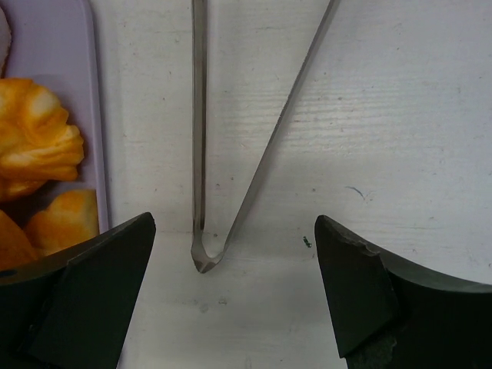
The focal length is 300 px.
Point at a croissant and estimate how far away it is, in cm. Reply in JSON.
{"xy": [41, 150], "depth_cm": 18.8}
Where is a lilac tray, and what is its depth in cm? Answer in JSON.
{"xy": [54, 44], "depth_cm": 20.8}
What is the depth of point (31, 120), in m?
0.186
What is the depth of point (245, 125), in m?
0.196
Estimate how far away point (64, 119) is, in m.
0.197
